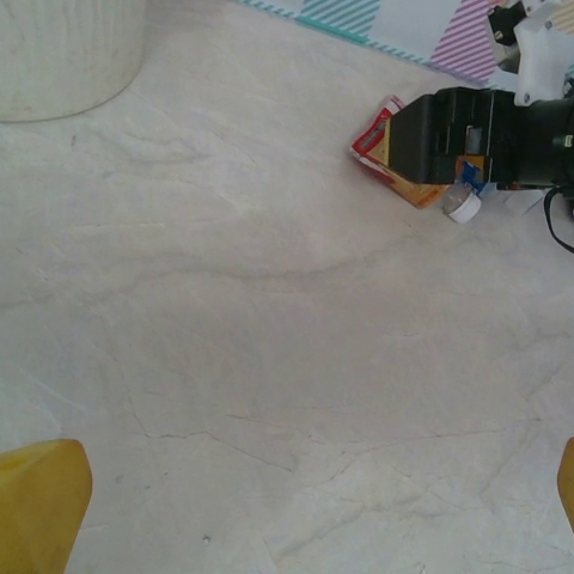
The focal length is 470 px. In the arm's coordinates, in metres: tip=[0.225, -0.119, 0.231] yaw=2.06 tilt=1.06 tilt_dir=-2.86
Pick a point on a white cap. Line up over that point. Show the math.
White cap: at (465, 207)
Where the gripper would land: (193, 542)
Error right in the image ≈ 0.210 m
Error up in the image ≈ 0.280 m
Image right, in the arm's axes = (cos(yaw), sin(yaw)) = (cos(2.06), sin(2.06)) = (-0.470, 0.883)
Image up, in the arm's axes = (-sin(yaw), cos(yaw)) = (-0.883, -0.470)
Move = error right · image right + error up · image up = 0.210 · (-0.470, 0.883) + 0.280 · (-0.883, -0.470) = (-0.346, 0.054) m
New position = tip + move = (0.225, -0.119) + (-0.346, 0.054) = (-0.121, -0.065) m
Length of the move = √((-0.346)² + 0.054²) = 0.350 m
Lined up before moving (within 0.02 m)? 0.350 ≥ 0.02, so no
